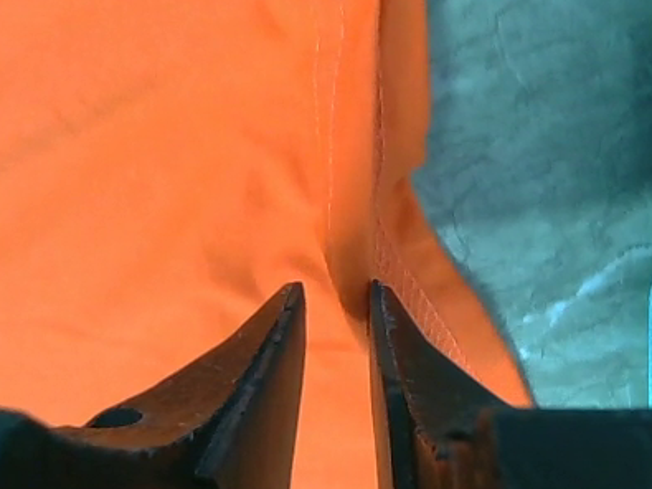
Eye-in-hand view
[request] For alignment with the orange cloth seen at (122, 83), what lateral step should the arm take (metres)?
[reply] 0.051 metres to the left
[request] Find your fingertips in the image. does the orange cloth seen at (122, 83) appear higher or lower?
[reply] higher
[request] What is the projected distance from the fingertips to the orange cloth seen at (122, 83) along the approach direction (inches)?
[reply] 1.7 inches
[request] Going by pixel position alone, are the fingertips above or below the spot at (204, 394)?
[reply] above
